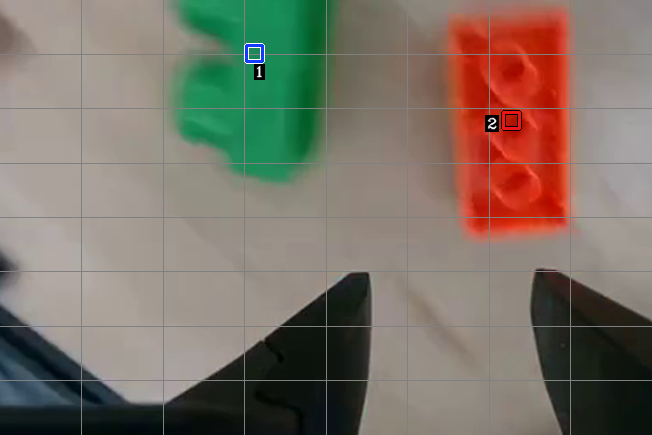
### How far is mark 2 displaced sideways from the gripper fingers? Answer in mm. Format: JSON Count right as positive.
{"right_mm": 22}

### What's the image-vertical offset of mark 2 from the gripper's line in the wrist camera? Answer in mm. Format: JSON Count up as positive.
{"up_mm": 22}

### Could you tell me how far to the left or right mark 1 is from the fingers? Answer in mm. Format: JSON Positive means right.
{"right_mm": -47}

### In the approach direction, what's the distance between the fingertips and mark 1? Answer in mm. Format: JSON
{"answer_mm": 48}

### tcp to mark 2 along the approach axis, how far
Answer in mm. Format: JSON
{"answer_mm": 58}

